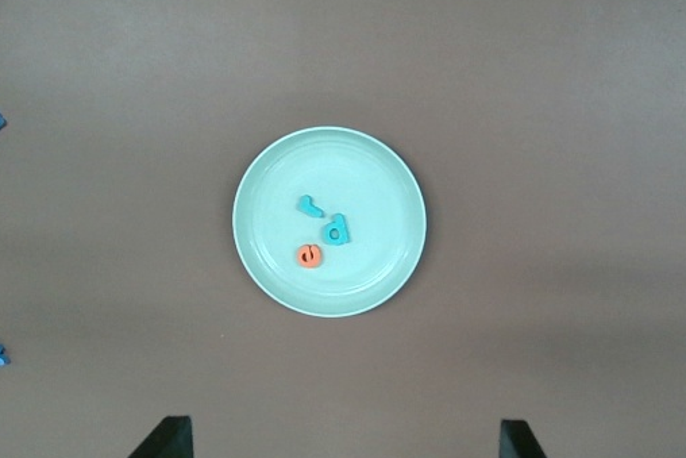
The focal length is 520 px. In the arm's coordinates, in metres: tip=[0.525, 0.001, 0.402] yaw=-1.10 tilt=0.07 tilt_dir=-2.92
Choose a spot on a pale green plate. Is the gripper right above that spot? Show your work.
Pale green plate: pixel (382, 173)
Spot straight below the gripper: (378, 228)
Error right in the image: about 0.006 m
Error up in the image: about 0.059 m
Image right, in the arm's axes = (cos(yaw), sin(yaw)) = (cos(-1.10), sin(-1.10)) = (0.454, -0.891)
Image up, in the arm's axes = (-sin(yaw), cos(yaw)) = (0.891, 0.454)
Move = error right * image right + error up * image up = 0.006 * (0.454, -0.891) + 0.059 * (0.891, 0.454) = (0.055, 0.021) m
New position = tip + move = (0.525, 0.001) + (0.055, 0.021) = (0.580, 0.022) m
Length of the move = sqrt(0.055^2 + 0.021^2) = 0.059 m
Lined up (within 0.02 m)? 0.059 >= 0.02, so no
